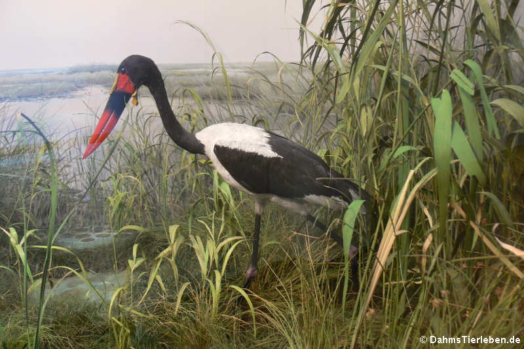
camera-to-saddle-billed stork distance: 7.2 ft.
